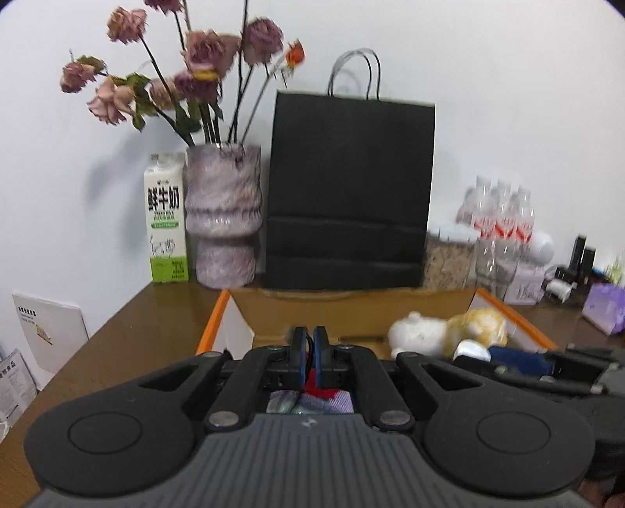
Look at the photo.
Depth reading at the box located at column 351, row 308?

349 mm

Is the point at column 240, row 205 less than 300 mm from the camera? True or false?

false

From this vantage point, how far off is the point at column 407, row 137?

407 mm

What depth does the camera see the point at column 316, row 278 at?

478 mm

Distance of the point at column 233, row 354 from the lens?

265 mm

Need to know the nearer one: the point at column 303, row 322 or the point at column 98, row 290.

the point at column 303, row 322

distance from camera to the point at column 213, row 187?

422 mm

